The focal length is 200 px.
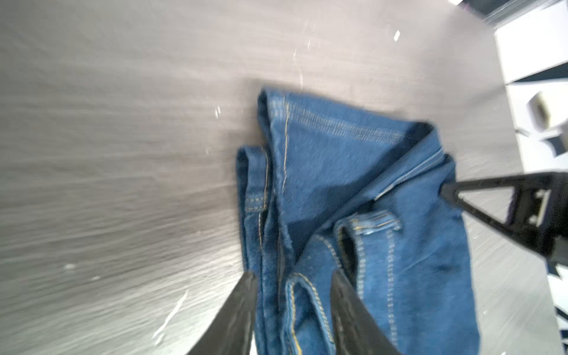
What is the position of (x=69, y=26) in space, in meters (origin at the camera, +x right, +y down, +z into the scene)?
(-0.125, -0.076, 0.112)

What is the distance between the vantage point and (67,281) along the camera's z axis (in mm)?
99

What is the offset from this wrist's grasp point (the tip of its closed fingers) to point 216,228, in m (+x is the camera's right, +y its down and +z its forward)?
(-0.049, -0.014, 0.040)

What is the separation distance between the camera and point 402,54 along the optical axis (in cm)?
26.7

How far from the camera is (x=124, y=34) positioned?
124 mm

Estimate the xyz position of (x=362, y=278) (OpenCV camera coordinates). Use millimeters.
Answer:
(51, 71, 139)

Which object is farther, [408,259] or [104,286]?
[408,259]

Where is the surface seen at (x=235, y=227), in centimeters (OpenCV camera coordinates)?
(-3.8, 3.8, 14.0)

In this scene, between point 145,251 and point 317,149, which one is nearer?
point 145,251

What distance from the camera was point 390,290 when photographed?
0.528ft

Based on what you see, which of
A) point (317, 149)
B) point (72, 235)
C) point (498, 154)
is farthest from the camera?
point (498, 154)

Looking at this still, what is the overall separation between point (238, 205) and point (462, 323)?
23.5 cm

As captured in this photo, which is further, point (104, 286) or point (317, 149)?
point (317, 149)

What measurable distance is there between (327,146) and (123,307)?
0.541 ft

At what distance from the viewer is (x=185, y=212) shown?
0.415ft

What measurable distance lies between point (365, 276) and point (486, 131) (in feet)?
1.324

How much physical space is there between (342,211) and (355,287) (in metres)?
0.052

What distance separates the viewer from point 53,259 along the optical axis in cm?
9.8

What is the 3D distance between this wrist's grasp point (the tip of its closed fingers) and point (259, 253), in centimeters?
5.0

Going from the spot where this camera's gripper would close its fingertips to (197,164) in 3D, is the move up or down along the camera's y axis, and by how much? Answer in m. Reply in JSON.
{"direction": "up", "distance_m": 0.054}

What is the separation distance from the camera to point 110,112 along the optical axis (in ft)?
0.379

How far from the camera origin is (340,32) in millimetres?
215

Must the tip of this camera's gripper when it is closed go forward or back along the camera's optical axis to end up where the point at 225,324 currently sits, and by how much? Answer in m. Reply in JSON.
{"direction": "back", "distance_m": 0.031}

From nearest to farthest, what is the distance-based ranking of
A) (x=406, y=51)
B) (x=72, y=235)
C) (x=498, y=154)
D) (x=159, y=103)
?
(x=72, y=235) < (x=159, y=103) < (x=406, y=51) < (x=498, y=154)

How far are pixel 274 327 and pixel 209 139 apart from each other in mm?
129

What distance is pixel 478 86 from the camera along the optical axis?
1.231ft

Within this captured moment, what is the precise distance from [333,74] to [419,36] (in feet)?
0.656
